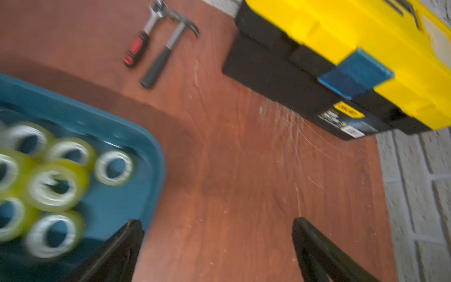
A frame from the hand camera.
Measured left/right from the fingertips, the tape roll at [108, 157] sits 0.140 m to the left.
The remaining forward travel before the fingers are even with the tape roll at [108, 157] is 0.103 m.
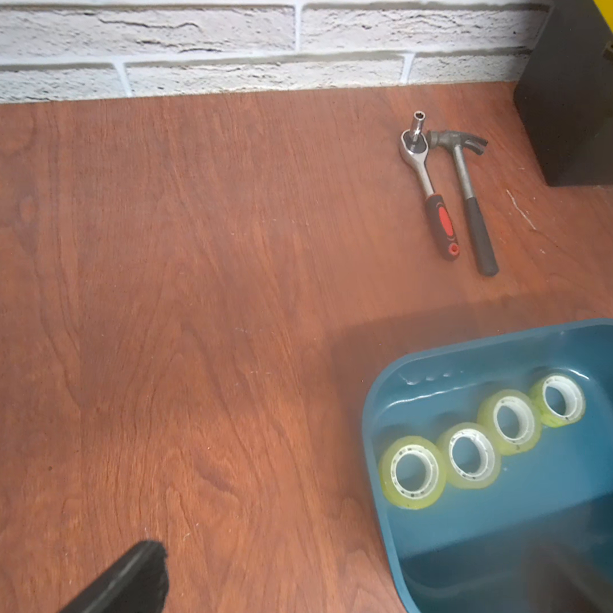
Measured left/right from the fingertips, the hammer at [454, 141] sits 0.114 m to the right.
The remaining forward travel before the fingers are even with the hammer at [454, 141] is 0.398 m.
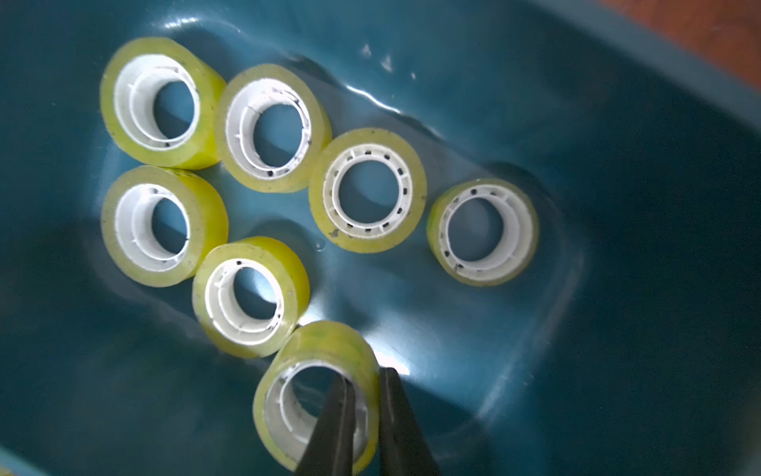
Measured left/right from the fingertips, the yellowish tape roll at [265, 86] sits 0.043 m to the left.
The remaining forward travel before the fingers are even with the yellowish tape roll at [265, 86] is 0.057 m.
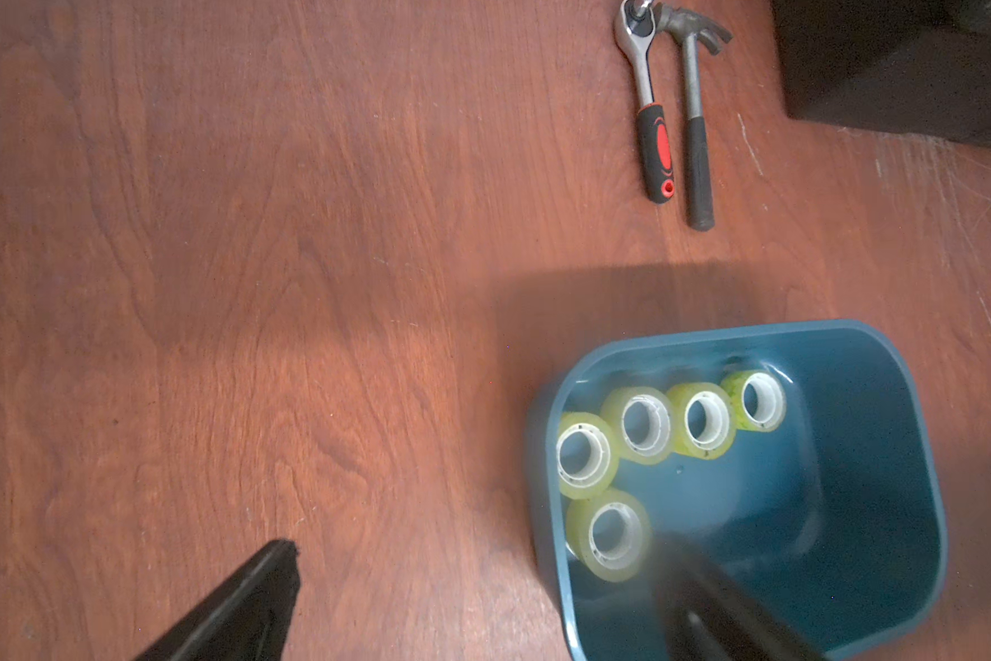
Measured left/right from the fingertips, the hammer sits 0.169 m to the right.
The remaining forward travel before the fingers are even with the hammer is 0.302 m.
